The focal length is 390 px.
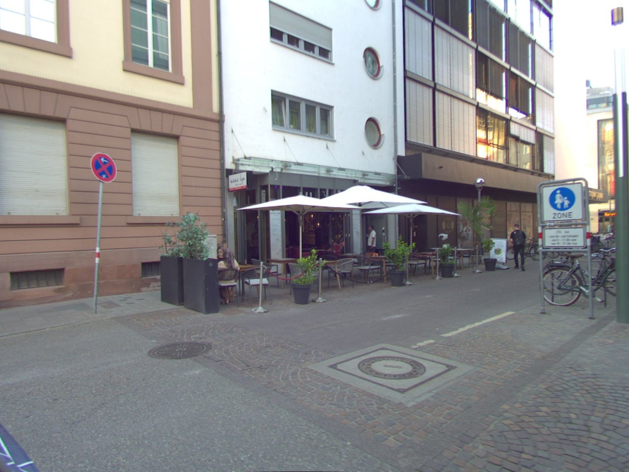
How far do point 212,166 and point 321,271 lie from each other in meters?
4.98

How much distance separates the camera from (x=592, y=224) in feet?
20.2

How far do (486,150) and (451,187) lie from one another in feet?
16.0

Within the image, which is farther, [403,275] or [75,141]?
[403,275]

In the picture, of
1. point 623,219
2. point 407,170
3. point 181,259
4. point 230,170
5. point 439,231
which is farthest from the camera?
point 439,231

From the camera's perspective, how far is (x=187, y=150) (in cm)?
1079

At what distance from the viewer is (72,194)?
8905 millimetres

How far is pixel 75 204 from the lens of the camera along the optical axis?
8935mm

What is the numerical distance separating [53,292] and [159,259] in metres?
2.44

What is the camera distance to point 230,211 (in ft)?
38.5

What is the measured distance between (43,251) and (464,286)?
1030 centimetres

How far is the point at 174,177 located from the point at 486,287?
8.85 metres

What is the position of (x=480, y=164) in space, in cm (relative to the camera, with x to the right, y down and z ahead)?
(976, -410, 2325)

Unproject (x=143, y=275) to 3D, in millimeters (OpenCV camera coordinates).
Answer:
(-4475, 1017, 10137)

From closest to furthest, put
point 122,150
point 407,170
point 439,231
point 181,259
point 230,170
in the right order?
1. point 181,259
2. point 122,150
3. point 230,170
4. point 407,170
5. point 439,231

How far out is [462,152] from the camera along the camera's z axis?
21.0m

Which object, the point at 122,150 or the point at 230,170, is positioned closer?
the point at 122,150

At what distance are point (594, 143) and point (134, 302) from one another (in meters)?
68.2

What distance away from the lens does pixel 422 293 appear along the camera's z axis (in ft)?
31.1

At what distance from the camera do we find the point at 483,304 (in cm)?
786

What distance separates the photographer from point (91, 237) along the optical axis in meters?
9.17

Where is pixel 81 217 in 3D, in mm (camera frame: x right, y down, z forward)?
(-5422, -425, 9003)

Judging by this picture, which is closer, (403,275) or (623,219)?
(623,219)
